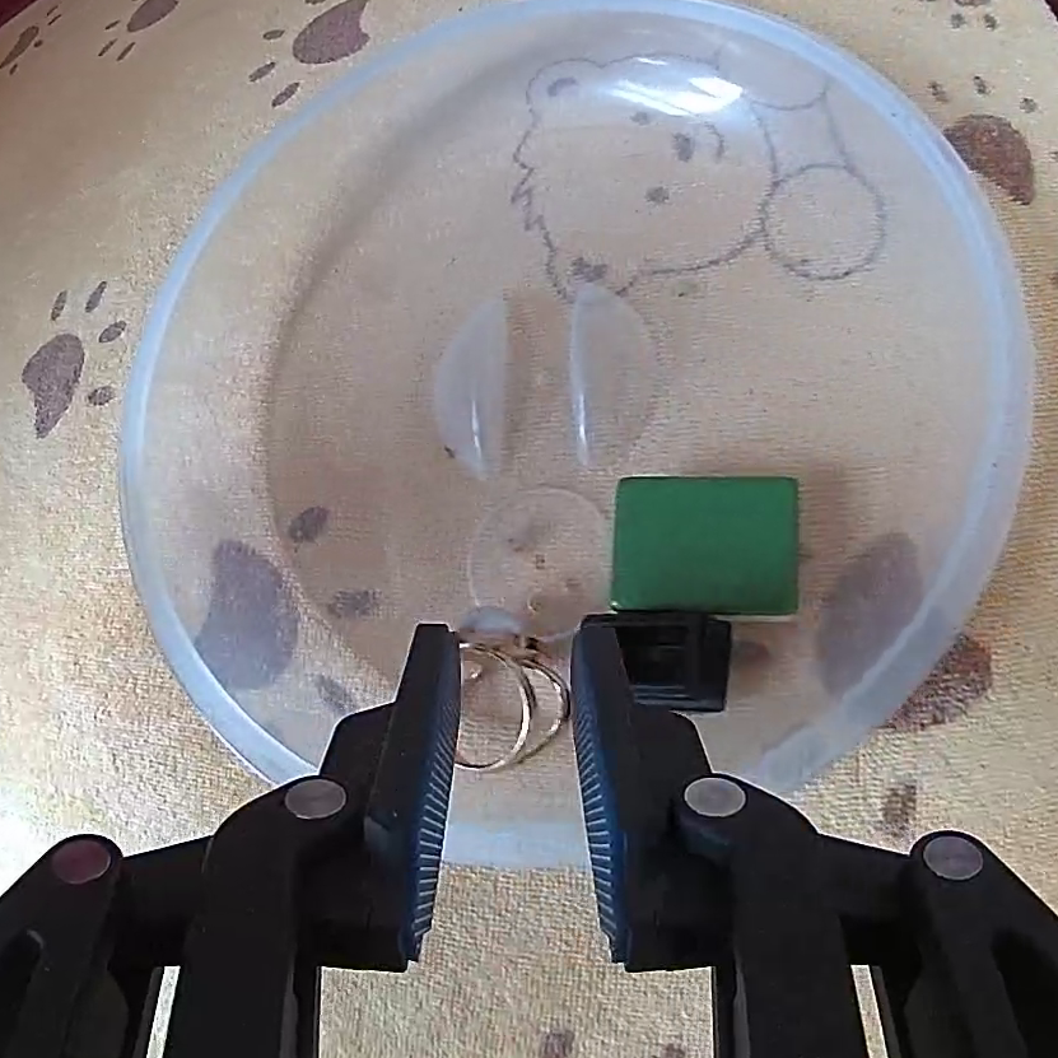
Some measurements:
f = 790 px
What does the green block at pixel <695, 545> measure across (cm)? Digits only. Answer: 3.8
Along the viewing direction, how far away is the green block at pixel <695, 545> (cm)? Digits only. Answer: 15.6
